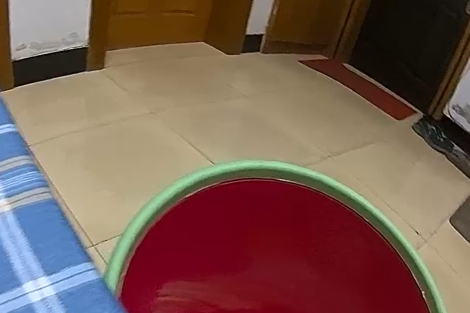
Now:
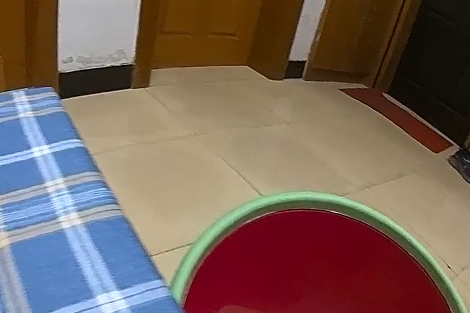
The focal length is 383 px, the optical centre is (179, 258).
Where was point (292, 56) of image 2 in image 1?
[249, 30]
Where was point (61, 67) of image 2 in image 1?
[14, 54]
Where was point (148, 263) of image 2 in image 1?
[77, 246]
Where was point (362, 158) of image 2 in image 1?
[324, 129]
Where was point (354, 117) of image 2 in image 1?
[315, 88]
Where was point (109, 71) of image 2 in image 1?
[63, 55]
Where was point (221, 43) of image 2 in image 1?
[177, 20]
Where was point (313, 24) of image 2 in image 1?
out of view
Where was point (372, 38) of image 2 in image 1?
[331, 9]
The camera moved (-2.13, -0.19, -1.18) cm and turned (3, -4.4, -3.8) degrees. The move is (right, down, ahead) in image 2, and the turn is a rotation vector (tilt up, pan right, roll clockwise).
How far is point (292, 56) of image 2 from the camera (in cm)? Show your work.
Same point in image 1: (249, 30)
Lens distortion: too large to triangulate
Depth by eye ≈ 195.2 cm
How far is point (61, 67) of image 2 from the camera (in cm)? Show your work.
Same point in image 1: (14, 54)
Lens distortion: too large to triangulate
Depth by eye ≈ 138.1 cm
